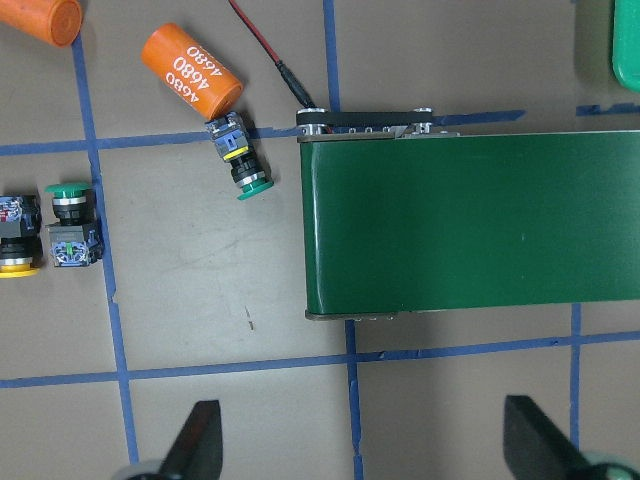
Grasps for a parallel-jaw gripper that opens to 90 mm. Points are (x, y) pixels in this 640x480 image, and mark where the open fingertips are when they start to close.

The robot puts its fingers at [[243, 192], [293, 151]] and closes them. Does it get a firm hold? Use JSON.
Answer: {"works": false, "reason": "finger_hits_object"}

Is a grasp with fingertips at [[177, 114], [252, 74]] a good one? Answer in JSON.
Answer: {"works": true}

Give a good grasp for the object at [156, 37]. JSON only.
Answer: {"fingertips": [[196, 129], [257, 86]]}

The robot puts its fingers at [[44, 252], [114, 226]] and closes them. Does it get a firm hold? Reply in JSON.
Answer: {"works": true}

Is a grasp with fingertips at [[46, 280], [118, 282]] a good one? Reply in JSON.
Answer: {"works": false, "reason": "misses"}

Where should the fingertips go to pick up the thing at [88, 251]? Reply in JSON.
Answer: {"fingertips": [[67, 178], [85, 269]]}

